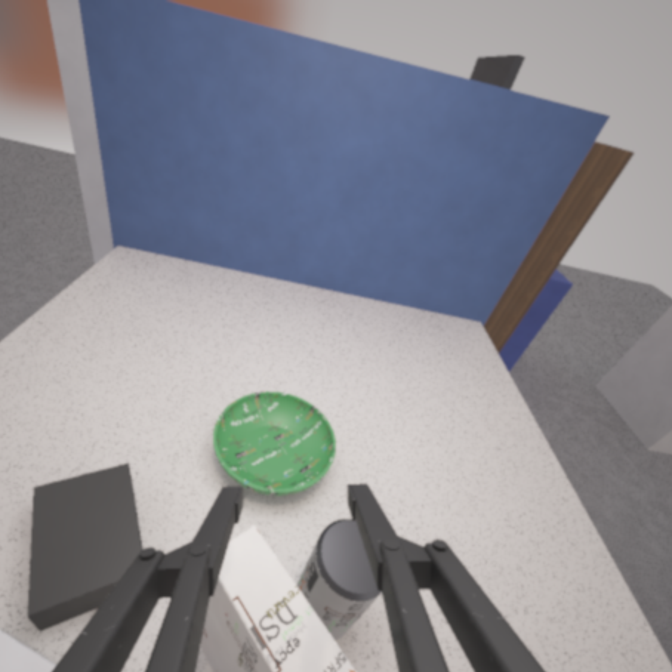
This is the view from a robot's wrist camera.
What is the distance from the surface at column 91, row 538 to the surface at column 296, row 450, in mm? 257 millimetres
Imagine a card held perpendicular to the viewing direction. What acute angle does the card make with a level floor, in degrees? 56 deg
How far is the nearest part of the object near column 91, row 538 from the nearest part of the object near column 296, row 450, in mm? 94 millimetres
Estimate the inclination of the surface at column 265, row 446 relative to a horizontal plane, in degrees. 0 deg
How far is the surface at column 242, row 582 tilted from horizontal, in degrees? 0 deg
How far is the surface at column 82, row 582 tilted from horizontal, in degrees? 0 deg
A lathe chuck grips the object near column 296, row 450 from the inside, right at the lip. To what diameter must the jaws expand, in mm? 155 millimetres
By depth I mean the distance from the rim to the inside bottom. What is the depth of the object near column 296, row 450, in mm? 36 millimetres
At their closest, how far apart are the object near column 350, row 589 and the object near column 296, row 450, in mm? 74 millimetres
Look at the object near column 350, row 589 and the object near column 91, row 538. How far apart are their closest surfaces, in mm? 144 millimetres
